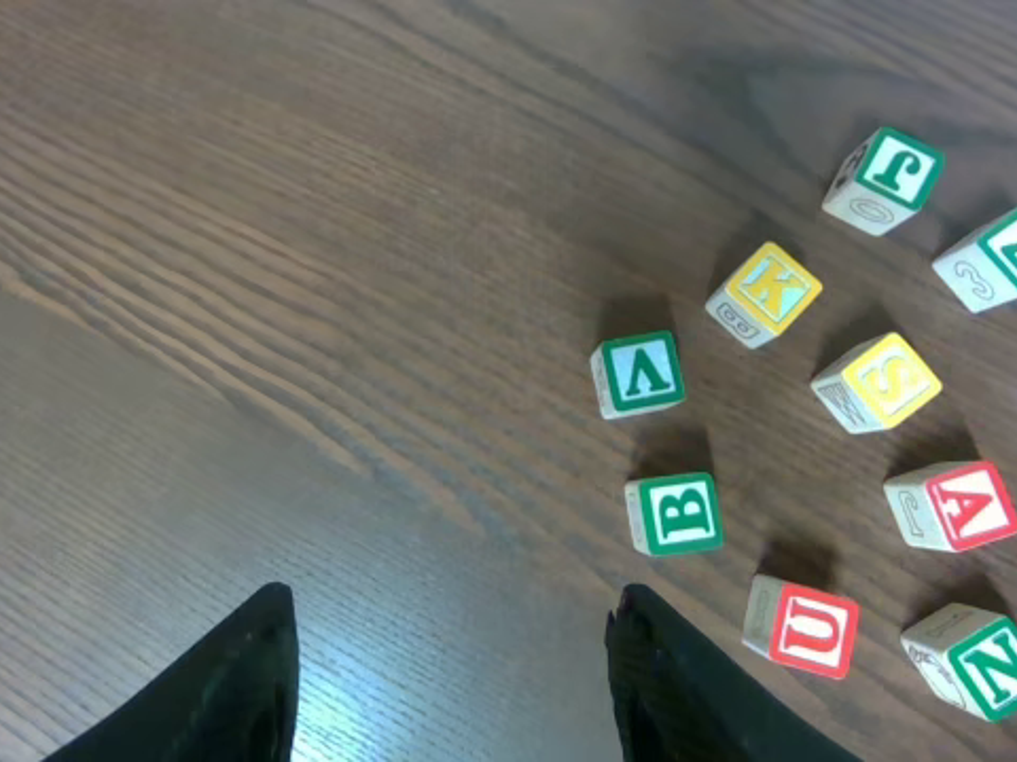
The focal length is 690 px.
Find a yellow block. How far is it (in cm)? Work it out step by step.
Position in the image: (893, 379)
Edges: (866, 349), (917, 409)
Apparent size = √((917 - 866)² + (409 - 349)²) = 79 px
Actual size ≈ 3.1 cm
Depth = focal length · actual size / apparent size = 690 · 3.1 / 79 = 27.1 cm
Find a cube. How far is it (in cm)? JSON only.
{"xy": [967, 648], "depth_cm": 26.0}
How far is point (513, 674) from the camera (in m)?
0.297
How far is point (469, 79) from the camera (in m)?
0.342
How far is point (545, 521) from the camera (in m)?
0.307
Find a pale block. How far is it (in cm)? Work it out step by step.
Position in the image: (634, 363)
Edges: (596, 383), (679, 367)
Apparent size = √((679 - 596)² + (383 - 367)²) = 85 px
Actual size ≈ 3.4 cm
Depth = focal length · actual size / apparent size = 690 · 3.4 / 85 = 27.6 cm
